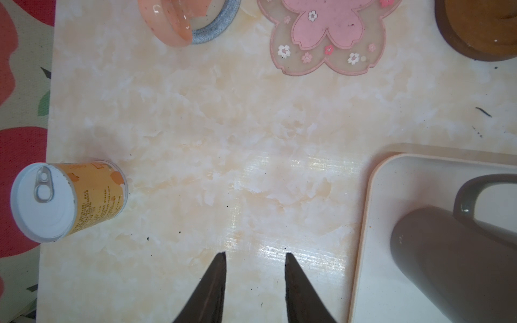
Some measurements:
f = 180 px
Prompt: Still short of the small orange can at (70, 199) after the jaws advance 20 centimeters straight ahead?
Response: nope

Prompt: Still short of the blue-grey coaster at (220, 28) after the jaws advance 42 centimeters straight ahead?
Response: nope

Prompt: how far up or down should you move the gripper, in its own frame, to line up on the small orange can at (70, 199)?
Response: 2.4 centimeters down

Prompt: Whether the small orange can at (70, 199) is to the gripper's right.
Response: nope

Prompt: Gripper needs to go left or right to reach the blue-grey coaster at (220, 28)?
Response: left

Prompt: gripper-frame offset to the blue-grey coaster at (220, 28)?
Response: 3.9 centimeters left, 11.9 centimeters up and 18.5 centimeters forward

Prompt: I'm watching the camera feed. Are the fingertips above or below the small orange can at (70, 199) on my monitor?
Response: below

